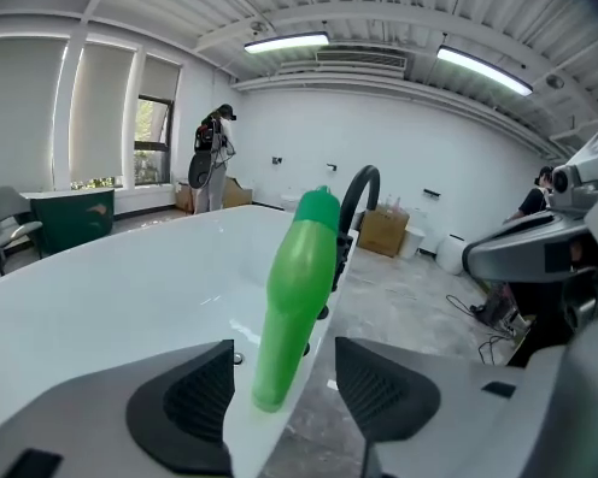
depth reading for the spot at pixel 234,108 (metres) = 3.2
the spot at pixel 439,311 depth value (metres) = 1.4
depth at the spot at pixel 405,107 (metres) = 2.5
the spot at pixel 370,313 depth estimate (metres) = 1.3
